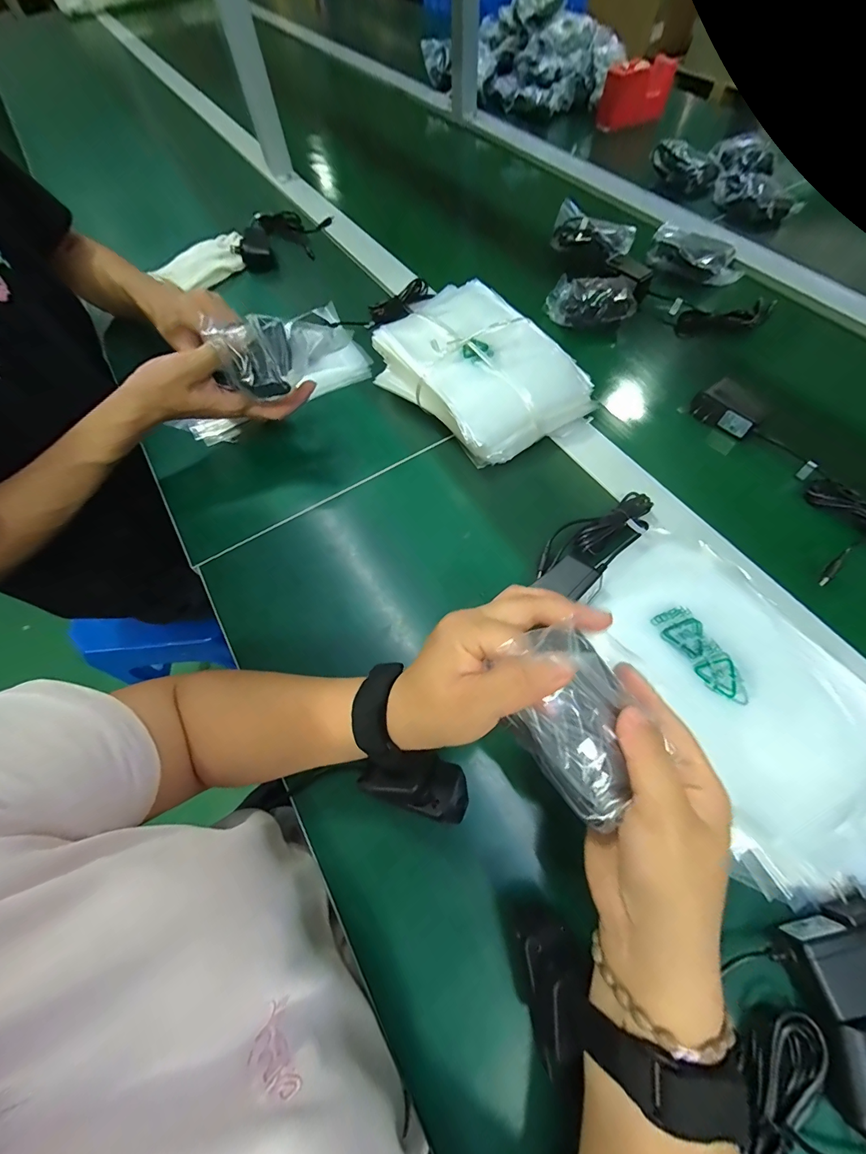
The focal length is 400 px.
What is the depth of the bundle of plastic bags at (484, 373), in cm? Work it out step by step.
Edges: (414, 307), (563, 427)
Actual span ≈ 22.1 cm
Span in pixels = √((563 - 414)² + (427 - 307)²) = 191 px
Depth = focal length × actual span / span in pixels = 400 × 22.1 / 191 = 46.3 cm
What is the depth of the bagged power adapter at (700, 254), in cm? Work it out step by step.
Edges: (650, 243), (743, 273)
Actual span ≈ 14.4 cm
Span in pixels = √((743 - 650)² + (273 - 243)²) = 98 px
Depth = focal length × actual span / span in pixels = 400 × 14.4 / 98 = 58.8 cm
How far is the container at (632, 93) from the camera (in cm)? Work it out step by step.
Edges: (597, 128), (678, 60)
Actual span ≈ 21.5 cm
Span in pixels = √((678 - 597)² + (128 - 60)²) = 106 px
Depth = focal length × actual span / span in pixels = 400 × 21.5 / 106 = 81.1 cm
